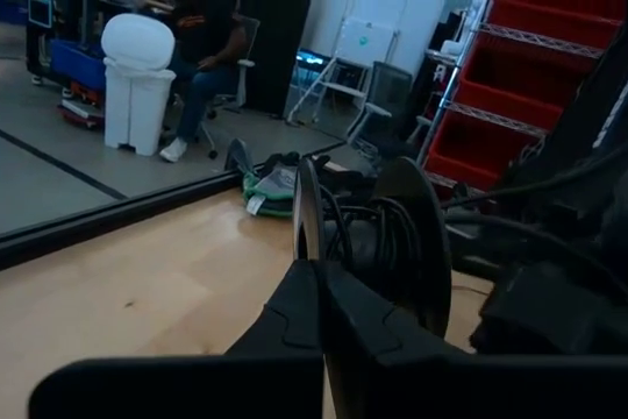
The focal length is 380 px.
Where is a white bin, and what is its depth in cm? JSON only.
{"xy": [138, 76], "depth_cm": 244.4}
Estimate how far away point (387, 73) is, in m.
3.261
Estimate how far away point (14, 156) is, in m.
2.155
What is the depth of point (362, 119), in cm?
308.9
